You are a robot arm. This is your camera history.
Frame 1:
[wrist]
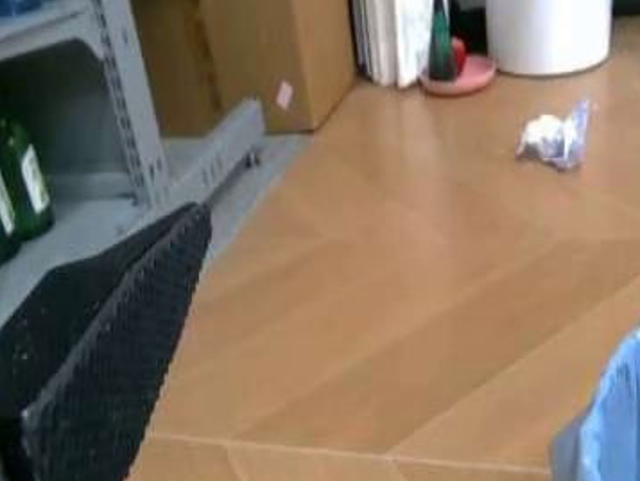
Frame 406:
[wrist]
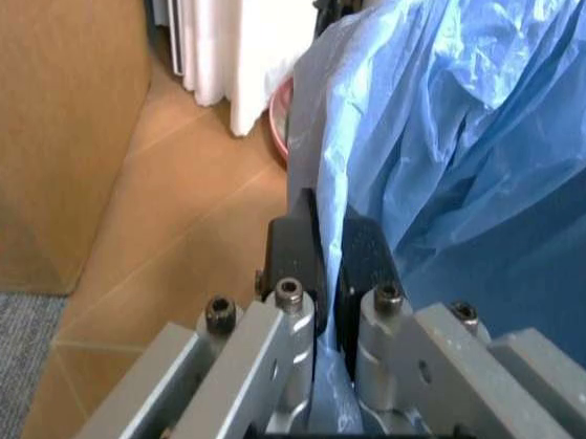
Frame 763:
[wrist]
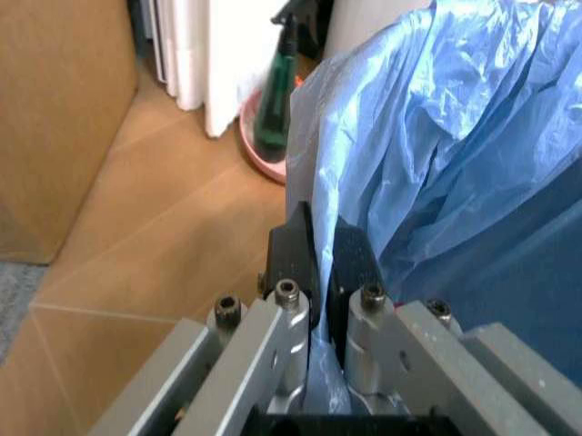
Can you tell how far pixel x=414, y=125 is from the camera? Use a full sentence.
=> The distance between the camera and pixel x=414, y=125 comes out to 0.163 m.
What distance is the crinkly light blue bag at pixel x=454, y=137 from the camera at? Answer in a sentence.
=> From the lens, the crinkly light blue bag at pixel x=454, y=137 is about 0.162 m away.
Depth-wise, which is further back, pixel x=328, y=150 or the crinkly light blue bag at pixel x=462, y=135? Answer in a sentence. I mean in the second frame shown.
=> Between pixel x=328, y=150 and the crinkly light blue bag at pixel x=462, y=135, the one lying at greater depth is the crinkly light blue bag at pixel x=462, y=135.
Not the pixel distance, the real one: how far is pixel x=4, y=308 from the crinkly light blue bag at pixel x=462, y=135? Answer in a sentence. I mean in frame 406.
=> Going straight from pixel x=4, y=308 to the crinkly light blue bag at pixel x=462, y=135 covers 0.485 m.
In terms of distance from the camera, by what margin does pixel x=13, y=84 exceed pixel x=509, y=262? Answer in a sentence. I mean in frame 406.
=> How much farther pixel x=13, y=84 is than pixel x=509, y=262 from the camera: 0.039 m.
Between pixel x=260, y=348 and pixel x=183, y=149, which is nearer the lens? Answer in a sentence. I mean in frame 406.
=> Comparing how far pixel x=183, y=149 and pixel x=260, y=348 are from the camera, the nearer is pixel x=260, y=348.
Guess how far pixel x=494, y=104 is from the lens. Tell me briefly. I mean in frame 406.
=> The depth at pixel x=494, y=104 is 0.161 m.
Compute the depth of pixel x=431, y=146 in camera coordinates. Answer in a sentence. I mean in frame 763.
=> Relative to the camera, pixel x=431, y=146 sits at a depth of 0.168 m.
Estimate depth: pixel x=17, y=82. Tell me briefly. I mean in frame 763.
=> Pixel x=17, y=82 is at a depth of 0.311 m.
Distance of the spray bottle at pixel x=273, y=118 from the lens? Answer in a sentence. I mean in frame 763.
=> In camera coordinates, the spray bottle at pixel x=273, y=118 has a depth of 0.512 m.
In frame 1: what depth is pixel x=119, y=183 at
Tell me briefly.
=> Measured from the camera, pixel x=119, y=183 is 1.076 m away.
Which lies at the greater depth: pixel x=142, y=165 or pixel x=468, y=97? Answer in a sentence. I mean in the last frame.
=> Comparing pixel x=142, y=165 with pixel x=468, y=97, the object at greater depth is pixel x=142, y=165.
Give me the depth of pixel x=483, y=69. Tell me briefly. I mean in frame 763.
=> The depth at pixel x=483, y=69 is 0.146 m.
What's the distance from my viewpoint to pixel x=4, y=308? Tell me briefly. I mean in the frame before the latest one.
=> Pixel x=4, y=308 has a depth from the camera of 0.392 m.
